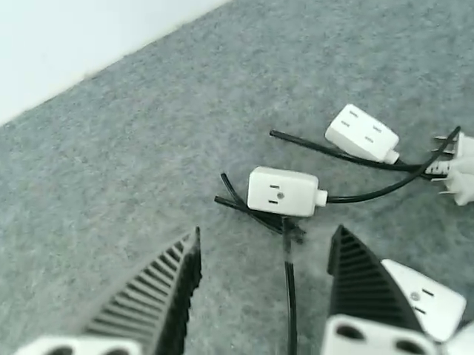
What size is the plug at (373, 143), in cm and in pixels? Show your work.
Actual size ≈ 5.7 cm
Endpoints: (334, 118), (397, 159)
Size in the image = √((397 - 334)² + (159 - 118)²) = 75 px
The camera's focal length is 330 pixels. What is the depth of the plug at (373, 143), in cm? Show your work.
Depth = focal length × actual size / size in the image = 330 × 5.7 / 75 = 25.1 cm
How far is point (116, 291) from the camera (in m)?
0.087
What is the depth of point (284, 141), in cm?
29.1
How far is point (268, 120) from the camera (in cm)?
30.4
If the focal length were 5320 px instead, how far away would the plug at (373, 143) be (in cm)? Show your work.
Depth = focal length × actual size / size in the image = 5320 × 5.7 / 75 = 404.3 cm
